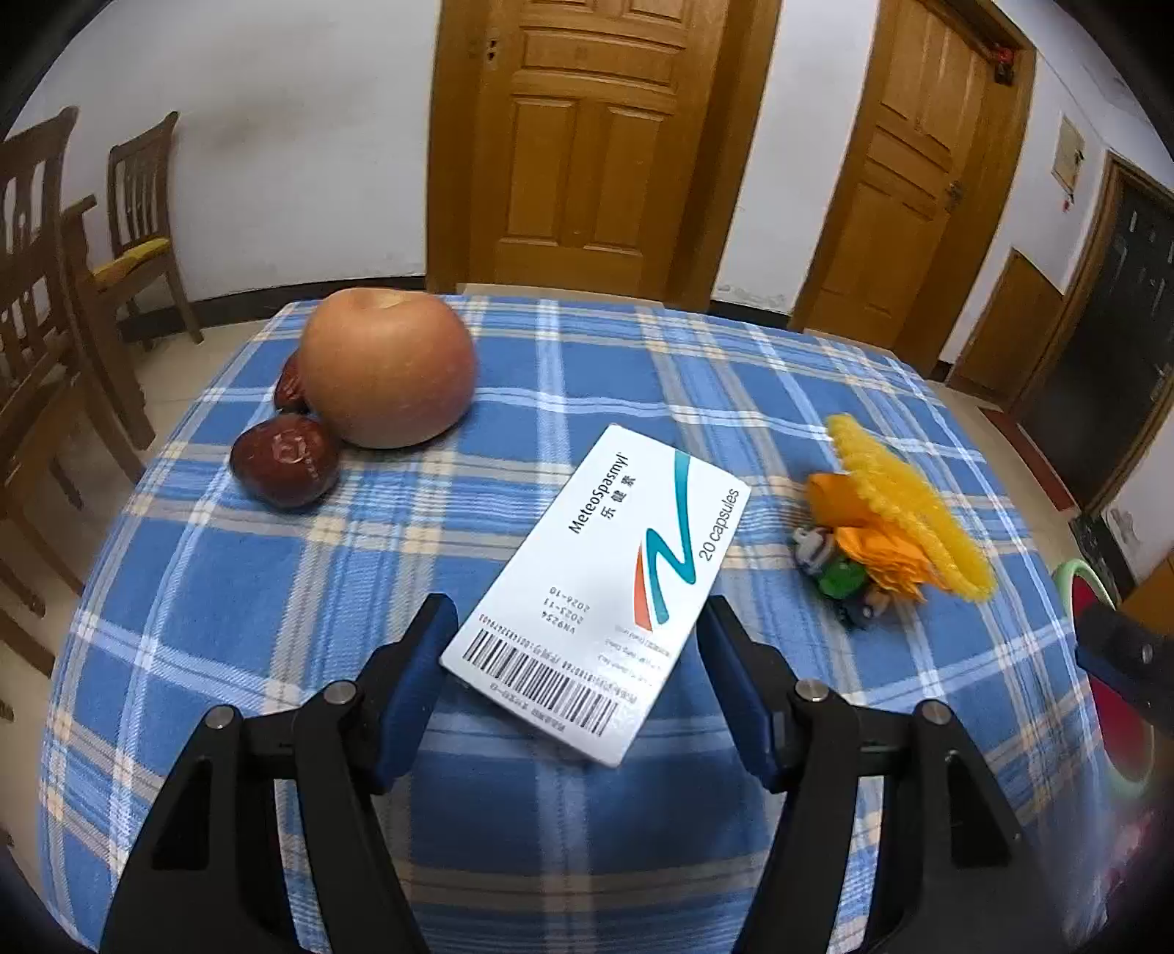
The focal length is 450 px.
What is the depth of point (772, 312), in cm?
151.0
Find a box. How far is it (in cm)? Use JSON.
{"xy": [577, 637], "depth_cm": 10.0}
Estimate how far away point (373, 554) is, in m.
0.144
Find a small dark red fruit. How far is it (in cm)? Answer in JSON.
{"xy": [287, 459], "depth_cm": 13.8}
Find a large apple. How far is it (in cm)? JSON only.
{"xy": [385, 362], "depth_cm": 14.4}
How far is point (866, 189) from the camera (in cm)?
126.5
